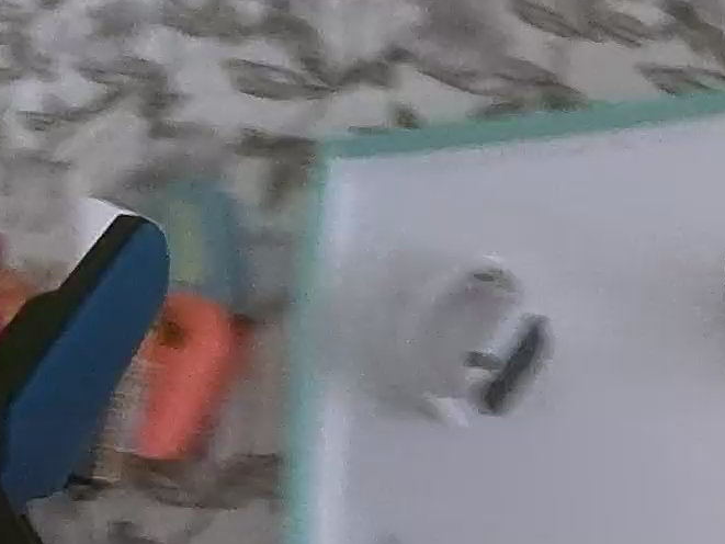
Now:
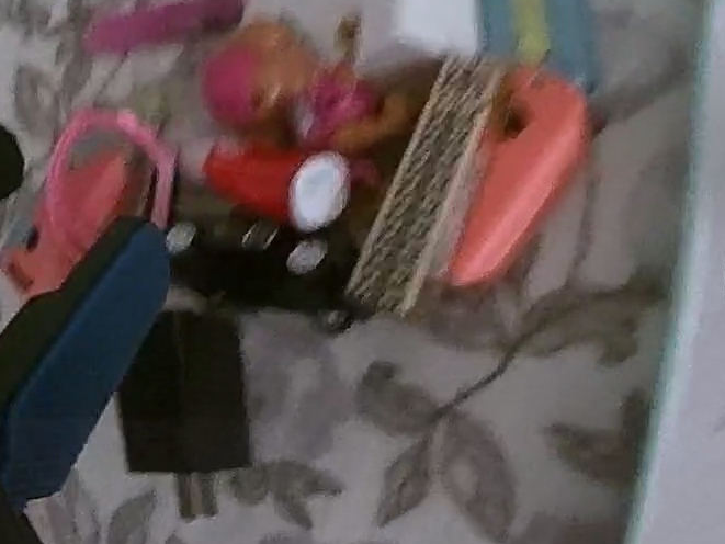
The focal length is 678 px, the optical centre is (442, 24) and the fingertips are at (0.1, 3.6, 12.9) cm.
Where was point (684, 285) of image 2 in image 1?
[309, 452]
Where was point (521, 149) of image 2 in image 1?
[182, 356]
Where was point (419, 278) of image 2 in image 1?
[119, 457]
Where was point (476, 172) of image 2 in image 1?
[150, 376]
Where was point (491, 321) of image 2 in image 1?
[186, 486]
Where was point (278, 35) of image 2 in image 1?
[20, 276]
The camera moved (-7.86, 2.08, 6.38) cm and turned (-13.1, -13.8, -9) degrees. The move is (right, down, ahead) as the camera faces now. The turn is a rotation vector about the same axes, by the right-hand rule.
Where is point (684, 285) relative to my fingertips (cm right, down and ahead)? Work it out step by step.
Same point in image 1: (309, 452)
Lens distortion: too large to triangulate
Estimated depth ≈ 15.9 cm
Right of the camera ≈ 6.3 cm
Down from the camera ≈ 6.8 cm
From the fingertips = (right, down, depth) − fingertips = (6.3, 6.8, 15.9) − (0.1, 3.6, 12.9) = (6.2, 3.2, 3.0) cm
Would the fingertips close on that exact spot? no
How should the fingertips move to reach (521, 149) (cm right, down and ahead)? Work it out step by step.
Same point in image 1: (182, 356)
Lens distortion: too large to triangulate
Estimated depth ≈ 19.9 cm
Right of the camera = (x − centre x) × depth / focal length = (521 − 442) × 19.9 / 678 = 2.3 cm
Down from the camera = (y − centre y) × depth / focal length = (149 − 24) × 19.9 / 678 = 3.7 cm
From the fingertips = (right, down, depth) − fingertips = (2.3, 3.7, 19.9) − (0.1, 3.6, 12.9) = (2.2, 0.1, 7.0) cm
Would the fingertips close on that exact spot? no
